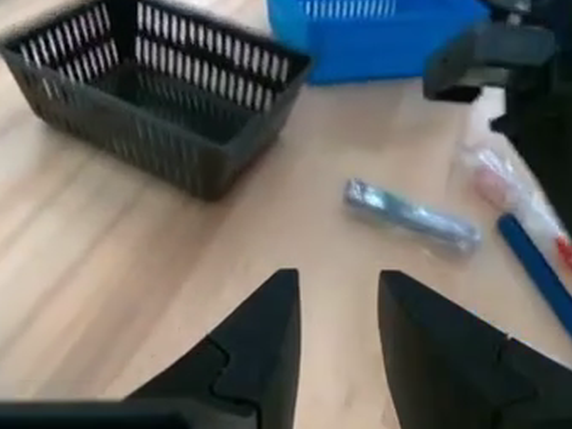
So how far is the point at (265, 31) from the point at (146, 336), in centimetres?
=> 30 cm
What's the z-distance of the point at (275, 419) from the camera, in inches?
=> 3 in
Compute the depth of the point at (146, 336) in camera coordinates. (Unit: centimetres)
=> 24 cm
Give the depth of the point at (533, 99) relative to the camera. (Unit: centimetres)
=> 24 cm
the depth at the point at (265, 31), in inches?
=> 18 in
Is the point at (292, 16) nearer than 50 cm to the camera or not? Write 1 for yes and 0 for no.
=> 1
